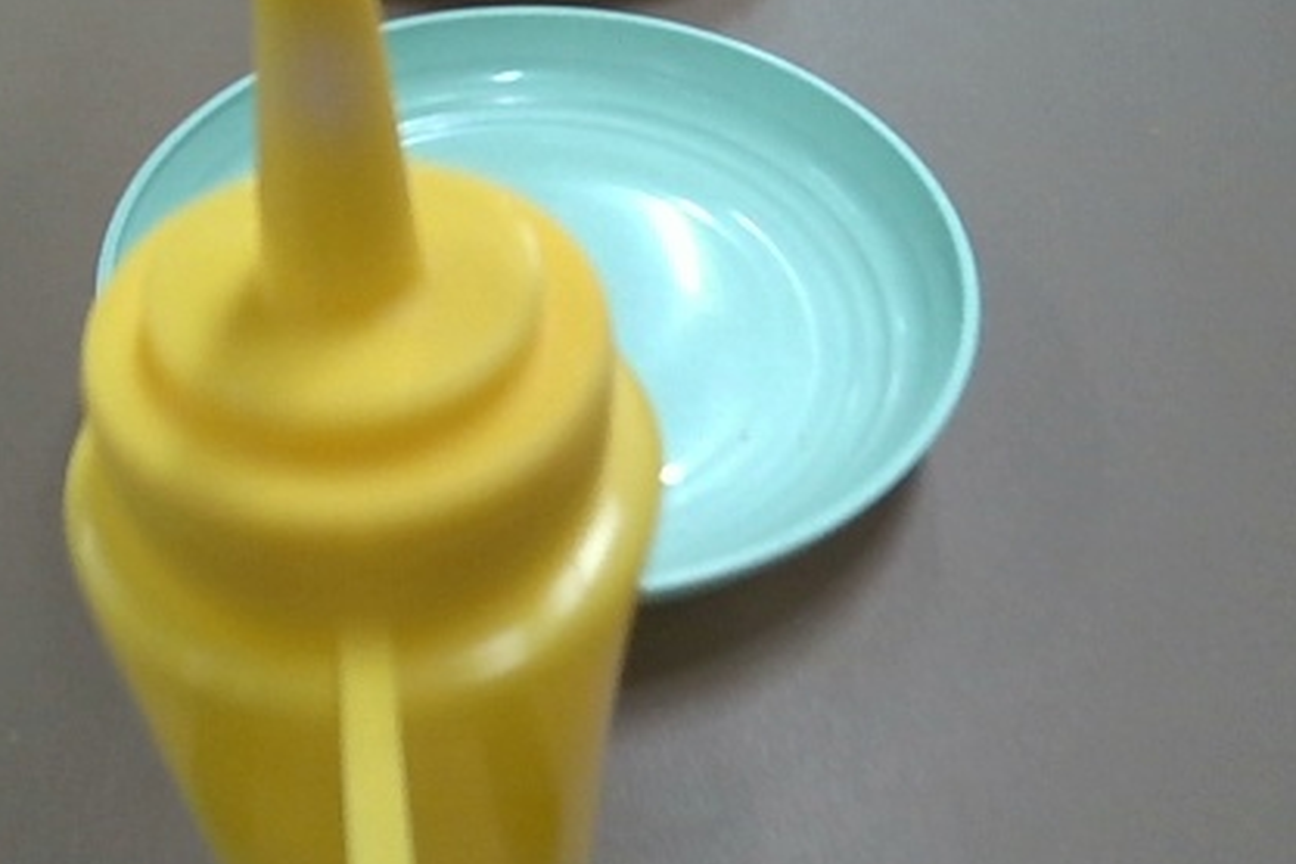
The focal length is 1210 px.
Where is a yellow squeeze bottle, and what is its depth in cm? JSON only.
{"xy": [371, 421], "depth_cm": 7.6}
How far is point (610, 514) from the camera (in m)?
0.089
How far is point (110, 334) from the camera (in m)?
0.084
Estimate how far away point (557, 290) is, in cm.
8.5
